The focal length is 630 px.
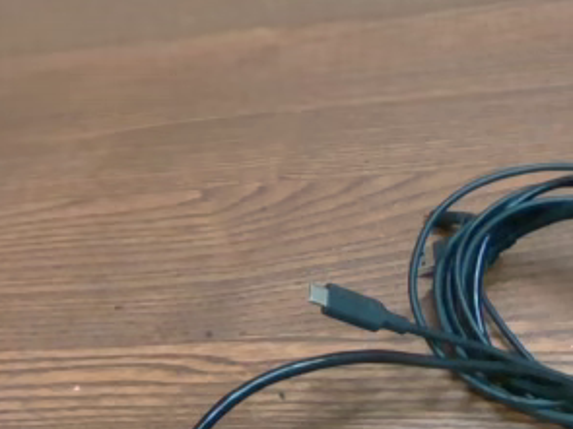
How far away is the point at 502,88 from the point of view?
0.438 m

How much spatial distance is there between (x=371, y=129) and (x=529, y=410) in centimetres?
23.1

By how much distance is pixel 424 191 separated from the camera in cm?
35.9

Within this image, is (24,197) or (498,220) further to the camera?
(24,197)

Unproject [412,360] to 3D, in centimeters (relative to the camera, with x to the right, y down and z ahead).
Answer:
(4.9, 5.6, 24.3)

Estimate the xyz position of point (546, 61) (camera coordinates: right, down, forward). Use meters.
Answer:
(0.192, -0.113, 0.459)

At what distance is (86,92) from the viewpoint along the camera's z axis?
53.0 centimetres

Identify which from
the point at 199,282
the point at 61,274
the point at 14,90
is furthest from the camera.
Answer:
the point at 14,90

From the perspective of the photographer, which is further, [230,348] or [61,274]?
[61,274]

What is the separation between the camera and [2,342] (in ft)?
1.033

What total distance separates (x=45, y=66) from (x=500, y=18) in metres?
0.407

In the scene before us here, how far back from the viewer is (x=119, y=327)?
0.311 m

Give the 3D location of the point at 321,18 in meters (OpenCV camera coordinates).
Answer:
(0.033, -0.181, 0.580)

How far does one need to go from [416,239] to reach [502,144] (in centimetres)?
10.2

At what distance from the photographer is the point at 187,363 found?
28.6cm

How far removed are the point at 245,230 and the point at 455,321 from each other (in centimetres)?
13.7

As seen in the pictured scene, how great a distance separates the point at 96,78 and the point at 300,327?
35.1 cm

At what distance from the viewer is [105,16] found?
1.950ft

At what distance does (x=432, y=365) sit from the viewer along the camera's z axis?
0.792 feet

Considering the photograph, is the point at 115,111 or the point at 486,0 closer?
the point at 115,111

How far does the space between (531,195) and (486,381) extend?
9.1 cm

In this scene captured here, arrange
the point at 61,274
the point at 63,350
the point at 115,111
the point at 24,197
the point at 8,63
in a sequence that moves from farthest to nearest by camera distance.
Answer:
the point at 8,63, the point at 115,111, the point at 24,197, the point at 61,274, the point at 63,350

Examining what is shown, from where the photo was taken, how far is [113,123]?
0.479 m
